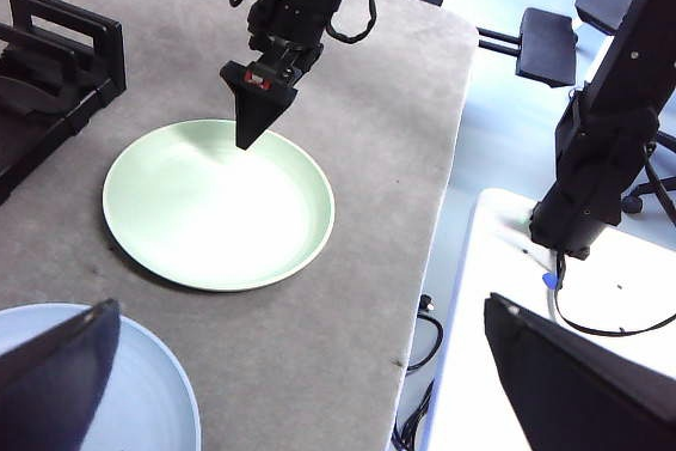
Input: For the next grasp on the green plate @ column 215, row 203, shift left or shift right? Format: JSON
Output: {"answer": "left"}
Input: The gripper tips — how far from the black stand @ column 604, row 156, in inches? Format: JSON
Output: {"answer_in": 16.7}
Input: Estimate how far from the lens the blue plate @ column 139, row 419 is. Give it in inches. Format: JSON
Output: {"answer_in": 14.1}
